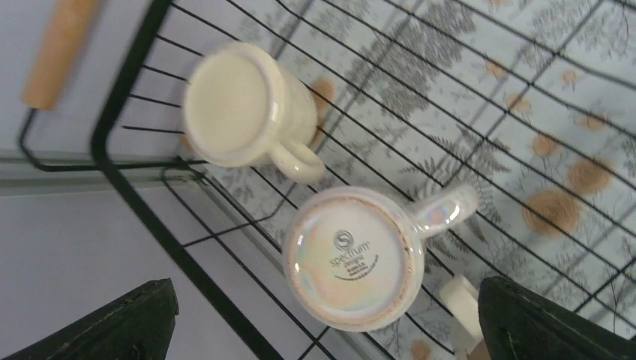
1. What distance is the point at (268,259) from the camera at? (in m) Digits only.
0.37
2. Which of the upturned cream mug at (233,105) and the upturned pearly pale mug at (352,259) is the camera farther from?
upturned cream mug
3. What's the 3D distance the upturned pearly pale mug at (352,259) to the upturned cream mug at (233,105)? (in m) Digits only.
0.15
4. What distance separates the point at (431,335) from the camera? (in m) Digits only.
0.31
